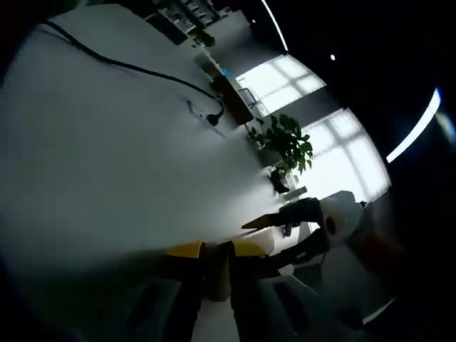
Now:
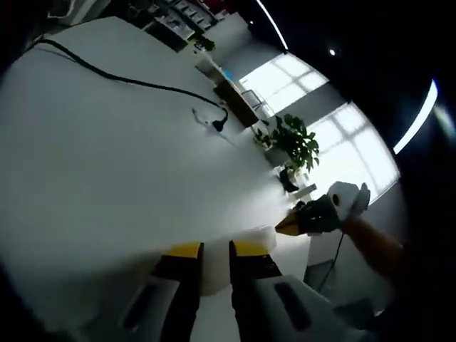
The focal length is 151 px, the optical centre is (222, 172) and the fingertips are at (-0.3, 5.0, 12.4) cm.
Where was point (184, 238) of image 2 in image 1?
[181, 237]
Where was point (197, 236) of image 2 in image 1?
[192, 235]
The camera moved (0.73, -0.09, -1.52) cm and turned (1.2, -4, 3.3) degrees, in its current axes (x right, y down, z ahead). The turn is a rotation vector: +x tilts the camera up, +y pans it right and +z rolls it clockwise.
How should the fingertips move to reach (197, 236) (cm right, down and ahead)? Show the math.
Same point in image 1: (192, 235)
Lens distortion: small
Corrected for the turn = (192, 235) rotated by (-1.2, 4, -3.3) degrees = (206, 239)
Shift in x = 206 - 197 = 9 px, too small to triangulate
Estimated depth ≈ 18.0 cm
Right of the camera ≈ -3.2 cm
Down from the camera ≈ 8.1 cm
Offset = (right, down, depth) - fingertips = (-3.2, 8.1, 18.0) - (-0.3, 5.0, 12.4) = (-2.9, 3.1, 5.6) cm
Between the fingers? no
